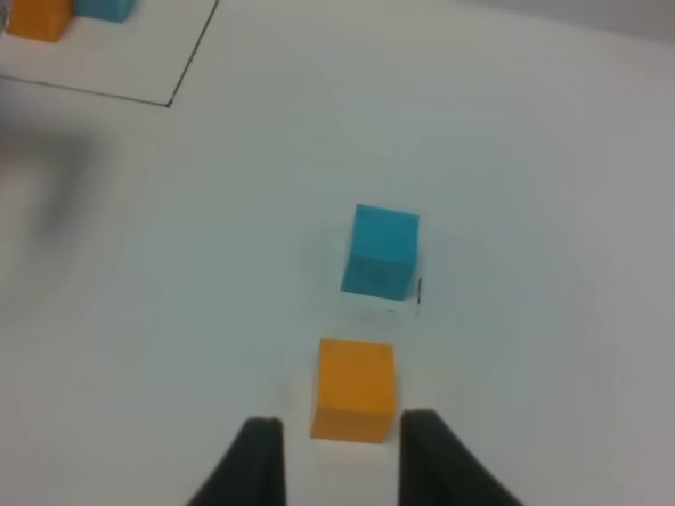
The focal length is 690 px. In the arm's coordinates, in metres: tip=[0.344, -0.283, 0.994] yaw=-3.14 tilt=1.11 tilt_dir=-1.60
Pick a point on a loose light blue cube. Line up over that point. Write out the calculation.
Loose light blue cube: at (381, 252)
Where the gripper would land: below the image
Offset right in the image ≈ 0.058 m
Offset up in the image ≈ 0.222 m
Image right, in the arm's axes = (cos(yaw), sin(yaw)) = (cos(-3.14), sin(-3.14)) = (-1.000, -0.002)
Image up, in the arm's axes = (-sin(yaw), cos(yaw)) = (0.002, -1.000)
Move = offset right × image right + offset up × image up = 0.058 × (-1.000, -0.002) + 0.222 × (0.002, -1.000) = (-0.058, -0.222) m
Target = tip + move = (0.344, -0.283) + (-0.058, -0.222) = (0.286, -0.505) m
Length of the move = √((-0.058)² + (-0.222)²) = 0.229 m
Lined up to begin with (within 0.02 m)? 0.229 ≥ 0.02, so no
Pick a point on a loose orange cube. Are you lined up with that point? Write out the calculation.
Loose orange cube: at (355, 391)
Where the gripper would land: below the image
Offset right in the image ≈ 0.038 m
Offset up in the image ≈ 0.128 m
Image right, in the arm's axes = (cos(yaw), sin(yaw)) = (cos(-3.14), sin(-3.14)) = (-1.000, -0.002)
Image up, in the arm's axes = (-sin(yaw), cos(yaw)) = (0.002, -1.000)
Move = offset right × image right + offset up × image up = 0.038 × (-1.000, -0.002) + 0.128 × (0.002, -1.000) = (-0.038, -0.128) m
Target = tip + move = (0.344, -0.283) + (-0.038, -0.128) = (0.306, -0.411) m
Length of the move = √((-0.038)² + (-0.128)²) = 0.134 m
Lined up (within 0.02 m)? 0.134 ≥ 0.02, so no
